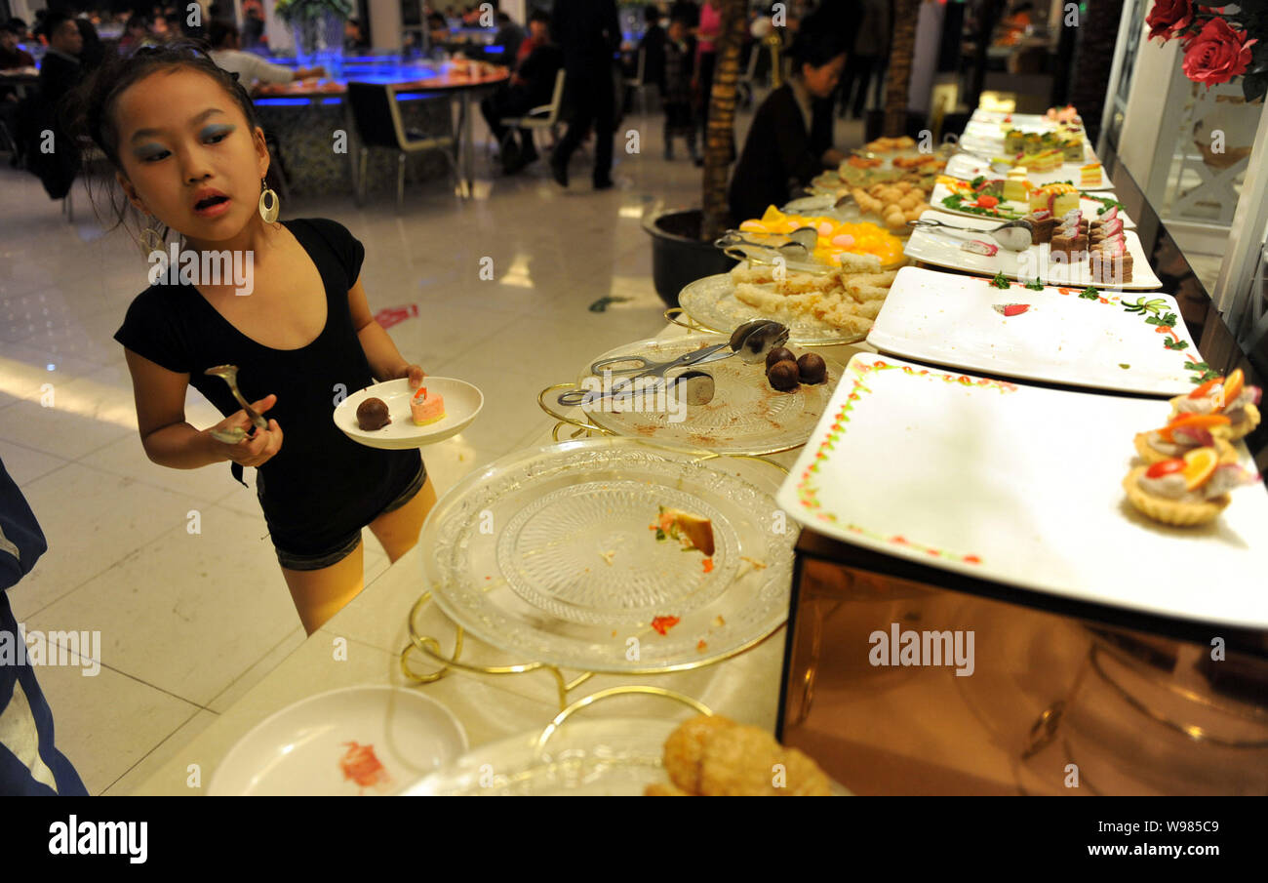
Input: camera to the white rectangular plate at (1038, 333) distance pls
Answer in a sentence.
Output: Its depth is about 45.7 inches.
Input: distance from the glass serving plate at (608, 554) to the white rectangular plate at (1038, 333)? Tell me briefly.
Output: About 23.2 inches.
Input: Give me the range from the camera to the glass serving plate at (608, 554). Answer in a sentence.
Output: The depth is 36.4 inches.
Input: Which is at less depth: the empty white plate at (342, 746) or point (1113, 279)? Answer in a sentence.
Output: The empty white plate at (342, 746) is closer.
